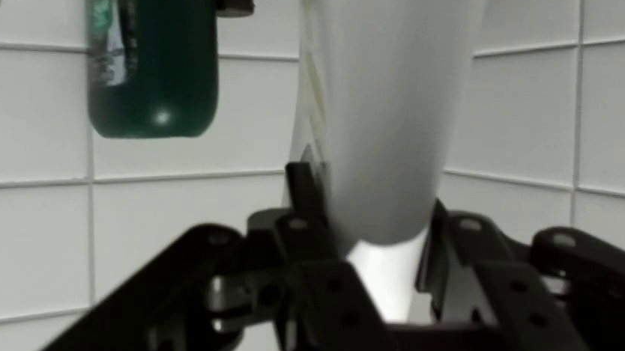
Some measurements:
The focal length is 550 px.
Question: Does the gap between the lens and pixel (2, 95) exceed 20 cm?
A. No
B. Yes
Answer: B.

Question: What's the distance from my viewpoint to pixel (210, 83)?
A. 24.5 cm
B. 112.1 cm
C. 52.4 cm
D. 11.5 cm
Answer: A.

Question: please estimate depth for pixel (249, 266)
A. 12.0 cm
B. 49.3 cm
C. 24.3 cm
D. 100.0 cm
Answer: A.

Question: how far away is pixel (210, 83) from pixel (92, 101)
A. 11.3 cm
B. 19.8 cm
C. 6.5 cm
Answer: C.

